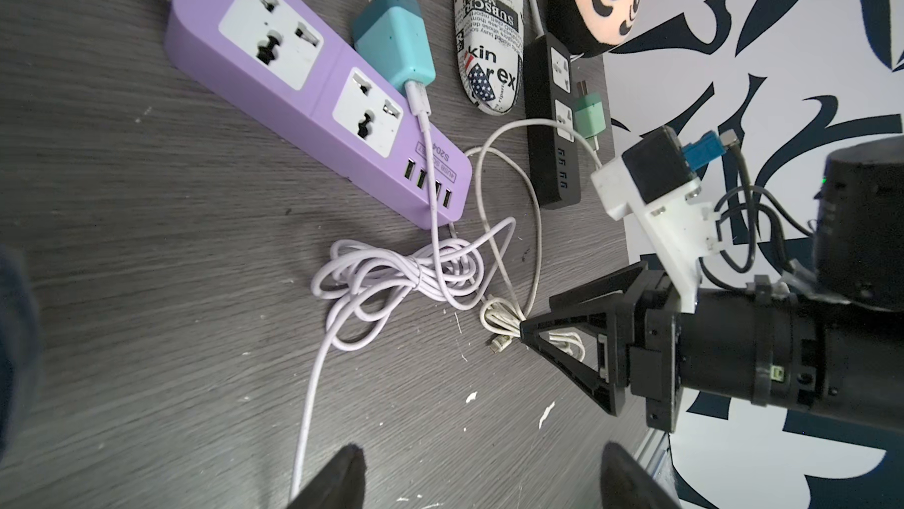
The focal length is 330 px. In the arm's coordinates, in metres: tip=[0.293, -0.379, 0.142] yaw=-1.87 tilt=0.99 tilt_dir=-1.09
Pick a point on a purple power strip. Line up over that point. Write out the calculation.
Purple power strip: pixel (292, 95)
Going straight down, the gripper lands at: (310, 406)
Gap right in the picture ≈ -0.030 m
Gap up in the picture ≈ 0.135 m
Picture right, in the arm's axes = (cos(yaw), sin(yaw)) = (cos(-1.87), sin(-1.87)) = (-0.295, -0.956)
Picture up, in the arm's axes = (-sin(yaw), cos(yaw)) = (0.956, -0.295)
Move = gap right * picture right + gap up * picture up = -0.030 * (-0.295, -0.956) + 0.135 * (0.956, -0.295) = (0.138, -0.011) m
Target = tip + move = (0.293, -0.379) + (0.138, -0.011) = (0.431, -0.390) m
Length of the move = sqrt(0.138^2 + (-0.011)^2) = 0.138 m
Lined up before the move (within 0.02 m)? 0.138 >= 0.02, so no
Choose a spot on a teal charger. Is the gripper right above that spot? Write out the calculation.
Teal charger: pixel (388, 29)
Going straight down, the gripper lands at: (310, 406)
Gap right in the picture ≈ 0.011 m
Gap up in the picture ≈ 0.191 m
Picture right, in the arm's axes = (cos(yaw), sin(yaw)) = (cos(-1.87), sin(-1.87)) = (-0.295, -0.956)
Picture up, in the arm's axes = (-sin(yaw), cos(yaw)) = (0.956, -0.295)
Move = gap right * picture right + gap up * picture up = 0.011 * (-0.295, -0.956) + 0.191 * (0.956, -0.295) = (0.179, -0.067) m
Target = tip + move = (0.293, -0.379) + (0.179, -0.067) = (0.472, -0.446) m
Length of the move = sqrt(0.179^2 + (-0.067)^2) = 0.191 m
Lined up (within 0.02 m)? 0.191 >= 0.02, so no
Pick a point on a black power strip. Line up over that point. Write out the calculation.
Black power strip: pixel (547, 66)
Going straight down, the gripper lands at: (310, 406)
Gap right in the picture ≈ 0.194 m
Gap up in the picture ≈ 0.282 m
Picture right, in the arm's axes = (cos(yaw), sin(yaw)) = (cos(-1.87), sin(-1.87)) = (-0.295, -0.956)
Picture up, in the arm's axes = (-sin(yaw), cos(yaw)) = (0.956, -0.295)
Move = gap right * picture right + gap up * picture up = 0.194 * (-0.295, -0.956) + 0.282 * (0.956, -0.295) = (0.212, -0.269) m
Target = tip + move = (0.293, -0.379) + (0.212, -0.269) = (0.505, -0.648) m
Length of the move = sqrt(0.212^2 + (-0.269)^2) = 0.342 m
Lined up before the move (within 0.02 m)? 0.342 >= 0.02, so no
